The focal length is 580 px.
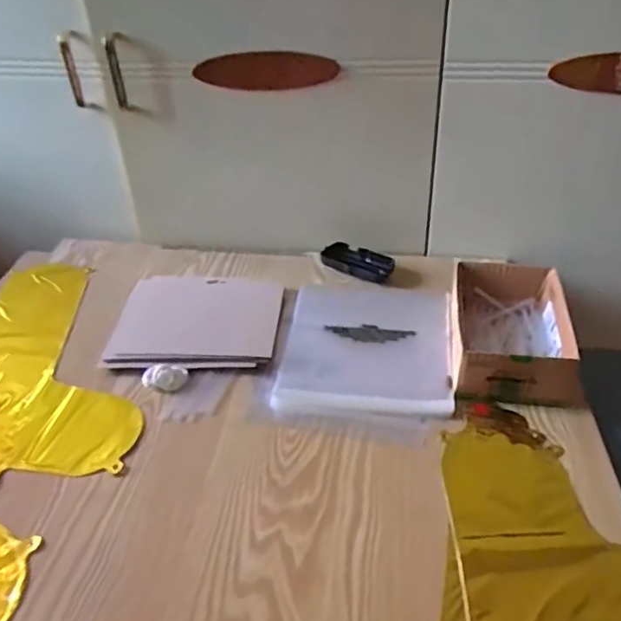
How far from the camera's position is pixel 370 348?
722 mm

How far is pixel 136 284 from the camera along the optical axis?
2.853ft

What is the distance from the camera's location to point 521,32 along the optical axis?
2.444ft

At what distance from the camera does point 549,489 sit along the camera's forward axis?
556 millimetres

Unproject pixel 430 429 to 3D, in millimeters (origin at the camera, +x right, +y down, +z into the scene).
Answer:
(127, 126, 614)

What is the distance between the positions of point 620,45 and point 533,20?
0.382ft

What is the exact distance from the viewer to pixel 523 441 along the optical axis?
0.60m

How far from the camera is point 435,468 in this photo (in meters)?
0.57

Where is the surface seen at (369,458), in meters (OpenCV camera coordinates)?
(0.061, 0.153, 0.595)

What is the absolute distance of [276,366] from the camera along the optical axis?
2.303 feet

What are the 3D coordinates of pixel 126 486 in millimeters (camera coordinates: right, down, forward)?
(-185, 176, 583)

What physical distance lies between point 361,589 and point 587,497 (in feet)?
0.78

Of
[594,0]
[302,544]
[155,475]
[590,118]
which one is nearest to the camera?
[302,544]

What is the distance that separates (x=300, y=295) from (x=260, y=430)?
24.0 cm

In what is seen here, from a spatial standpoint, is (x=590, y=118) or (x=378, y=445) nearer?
(x=378, y=445)

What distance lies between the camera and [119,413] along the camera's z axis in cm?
65.0

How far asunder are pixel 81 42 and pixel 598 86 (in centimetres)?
72.4

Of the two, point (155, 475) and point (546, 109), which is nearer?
point (155, 475)

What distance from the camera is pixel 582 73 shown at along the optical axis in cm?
72.8

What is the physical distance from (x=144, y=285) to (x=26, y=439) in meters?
0.28

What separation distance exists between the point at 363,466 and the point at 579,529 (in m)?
0.21

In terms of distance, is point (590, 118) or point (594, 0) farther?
point (590, 118)

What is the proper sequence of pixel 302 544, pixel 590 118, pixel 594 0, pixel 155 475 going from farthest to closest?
pixel 590 118 → pixel 594 0 → pixel 155 475 → pixel 302 544
